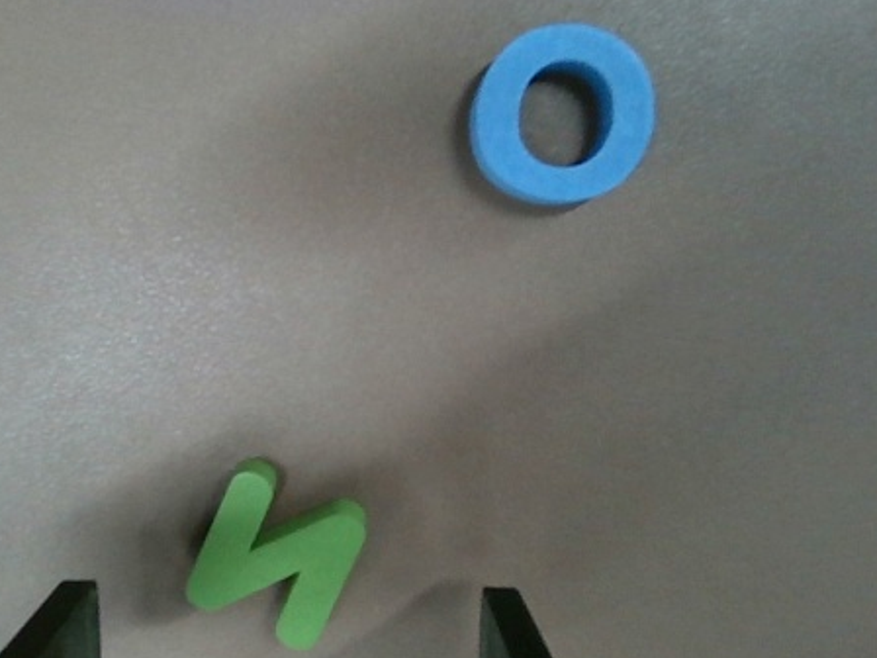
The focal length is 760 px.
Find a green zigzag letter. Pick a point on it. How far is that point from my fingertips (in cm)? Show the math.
Where the fingertips would meet: at (289, 632), depth ≈ 16.4 cm
Green zigzag letter: at (276, 553), depth ≈ 15.3 cm
Ahead = object depth - fingertip depth = 15.3 - 16.4 = -1.1 cm
Right of the fingertips ≈ -0.2 cm
Down from the fingertips ≈ -2.0 cm
Distance = sqrt(ahead^2 + right^2 + down^2) = sqrt((-1.1)^2 + (-0.2)^2 + (-2.0)^2) = 2.3 cm
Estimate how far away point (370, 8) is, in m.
0.144
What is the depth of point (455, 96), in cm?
14.6
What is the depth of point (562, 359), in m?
0.152
